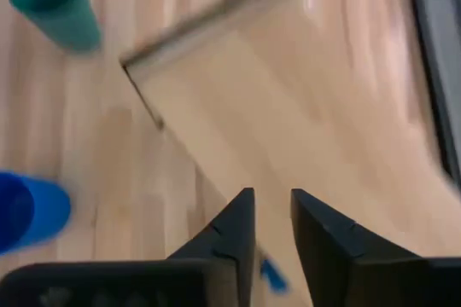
In top-left-origin pixel coordinates, is the y of the blue mug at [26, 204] minus the y of the green cup positive or negative?

positive

Which direction, right or left, do you sweep the blue mug to get it farther from the gripper, as the camera sees it?

left

Suppose the picture is drawn on a screen starting at its bottom row. Which shows up first, the green cup or the blue mug?

the blue mug

